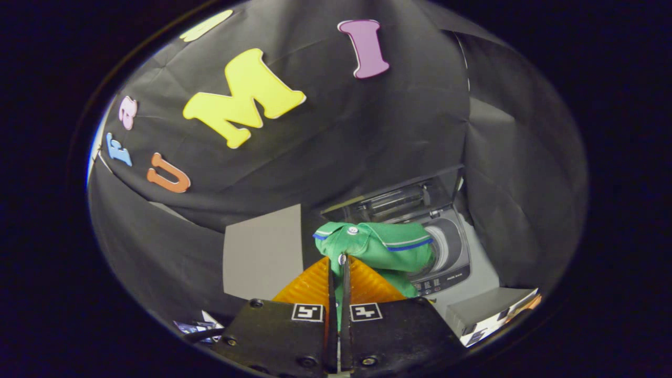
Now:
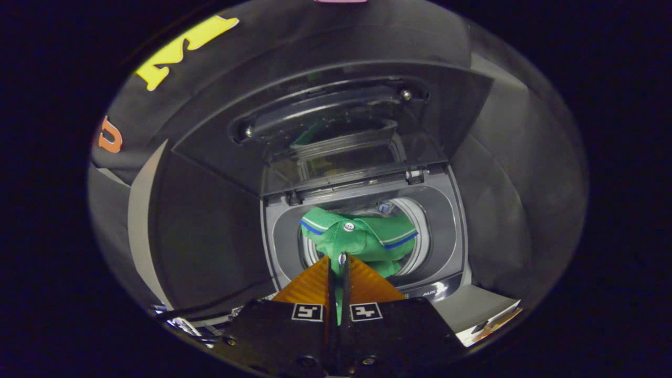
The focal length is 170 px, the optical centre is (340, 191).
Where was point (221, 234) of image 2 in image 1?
hidden
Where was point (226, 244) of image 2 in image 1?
hidden
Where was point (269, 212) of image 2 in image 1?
hidden
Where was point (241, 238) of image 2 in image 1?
hidden
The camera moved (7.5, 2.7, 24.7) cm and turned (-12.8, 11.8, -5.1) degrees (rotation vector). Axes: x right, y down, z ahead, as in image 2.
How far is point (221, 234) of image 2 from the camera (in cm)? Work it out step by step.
Same point in image 1: hidden, so can't triangulate
Depth ≈ 22.9 cm
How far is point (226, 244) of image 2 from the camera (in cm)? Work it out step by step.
Same point in image 1: hidden, so can't triangulate
Depth ≈ 23.1 cm
